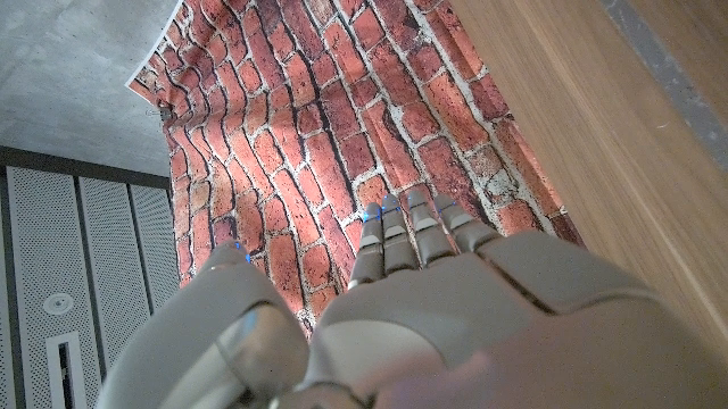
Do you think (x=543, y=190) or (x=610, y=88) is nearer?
(x=610, y=88)

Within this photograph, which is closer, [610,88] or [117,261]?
[610,88]

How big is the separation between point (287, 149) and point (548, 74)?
0.494 meters

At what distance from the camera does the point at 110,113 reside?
104.8 centimetres

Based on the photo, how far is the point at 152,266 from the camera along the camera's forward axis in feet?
4.210

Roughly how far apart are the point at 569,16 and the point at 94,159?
1772 millimetres

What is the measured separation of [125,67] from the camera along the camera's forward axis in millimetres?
911

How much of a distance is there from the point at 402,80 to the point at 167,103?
0.822 m

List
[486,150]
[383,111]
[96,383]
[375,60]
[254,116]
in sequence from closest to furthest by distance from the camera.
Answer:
[486,150]
[383,111]
[375,60]
[254,116]
[96,383]

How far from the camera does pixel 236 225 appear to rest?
2.100ft

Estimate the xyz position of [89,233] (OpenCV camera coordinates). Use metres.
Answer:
(-1.189, 0.090, 1.118)

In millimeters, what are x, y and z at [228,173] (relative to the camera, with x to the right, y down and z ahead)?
(-371, -100, 722)

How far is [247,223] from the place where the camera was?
0.639 m

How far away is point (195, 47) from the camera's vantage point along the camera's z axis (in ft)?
2.662

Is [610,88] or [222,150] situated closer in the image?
[610,88]

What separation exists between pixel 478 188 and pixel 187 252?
2.338 ft

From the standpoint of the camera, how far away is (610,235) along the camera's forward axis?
0.338 meters

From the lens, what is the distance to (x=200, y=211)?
0.699m

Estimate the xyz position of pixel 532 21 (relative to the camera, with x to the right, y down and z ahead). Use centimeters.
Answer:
(20.9, -20.9, 30.3)

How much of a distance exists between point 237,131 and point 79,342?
3.353 feet

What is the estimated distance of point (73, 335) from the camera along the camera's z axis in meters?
0.950

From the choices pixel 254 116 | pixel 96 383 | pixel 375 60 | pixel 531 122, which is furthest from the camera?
pixel 96 383

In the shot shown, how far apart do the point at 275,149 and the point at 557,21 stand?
538 mm
